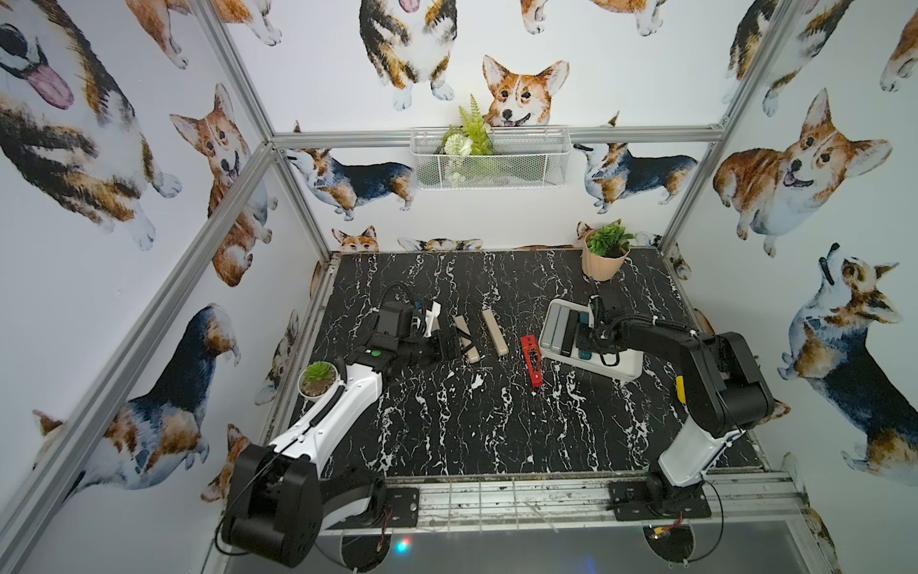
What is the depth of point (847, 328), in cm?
66.6
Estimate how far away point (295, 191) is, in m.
1.04
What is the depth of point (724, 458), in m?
0.82
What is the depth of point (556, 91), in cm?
88.5
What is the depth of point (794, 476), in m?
0.78
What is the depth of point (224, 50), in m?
0.77
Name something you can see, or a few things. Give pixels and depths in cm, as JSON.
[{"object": "fern with white flower", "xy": [465, 139], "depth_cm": 84.0}, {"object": "pink potted plant", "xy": [606, 248], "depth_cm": 106.8}]
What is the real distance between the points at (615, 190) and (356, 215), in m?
0.82
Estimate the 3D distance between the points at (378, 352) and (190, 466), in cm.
43.3
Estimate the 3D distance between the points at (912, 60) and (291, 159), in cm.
128.6
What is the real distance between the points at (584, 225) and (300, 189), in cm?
90.1
